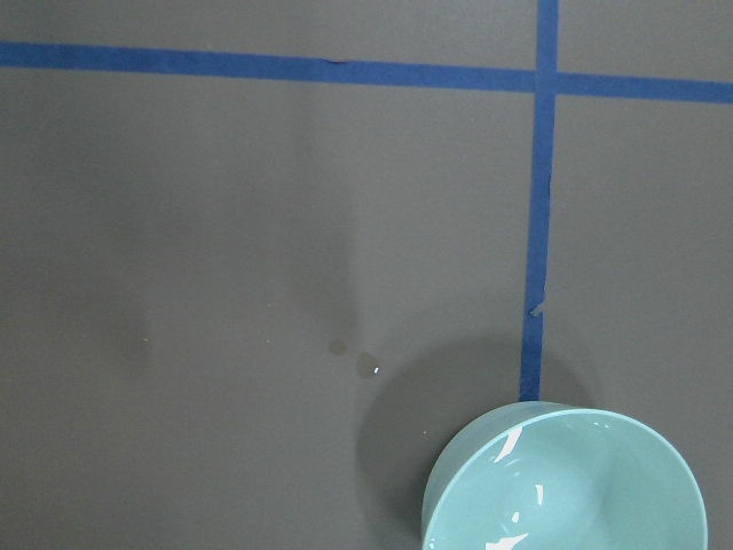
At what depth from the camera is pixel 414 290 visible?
0.783 feet

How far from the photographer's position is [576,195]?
0.802ft

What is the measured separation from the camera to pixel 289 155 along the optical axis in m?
0.227

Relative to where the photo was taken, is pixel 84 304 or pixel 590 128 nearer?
pixel 84 304

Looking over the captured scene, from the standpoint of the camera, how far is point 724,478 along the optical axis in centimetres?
26.5

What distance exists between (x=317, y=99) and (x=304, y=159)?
0.026 metres

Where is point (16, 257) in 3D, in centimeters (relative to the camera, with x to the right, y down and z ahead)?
(-14.4, -0.8, 21.8)

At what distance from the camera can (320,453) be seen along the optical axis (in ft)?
0.785

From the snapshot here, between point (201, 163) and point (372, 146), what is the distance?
0.073 metres

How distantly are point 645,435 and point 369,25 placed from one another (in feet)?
0.666

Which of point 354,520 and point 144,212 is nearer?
point 144,212

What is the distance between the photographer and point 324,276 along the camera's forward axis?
9.19 inches

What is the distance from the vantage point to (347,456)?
24.1 centimetres

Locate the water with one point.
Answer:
[515, 536]

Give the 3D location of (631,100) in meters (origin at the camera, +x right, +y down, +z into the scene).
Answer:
(0.122, -0.081, 0.244)

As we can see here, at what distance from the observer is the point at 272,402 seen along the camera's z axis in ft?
0.771

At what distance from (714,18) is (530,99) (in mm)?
98

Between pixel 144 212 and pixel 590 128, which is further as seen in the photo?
pixel 590 128
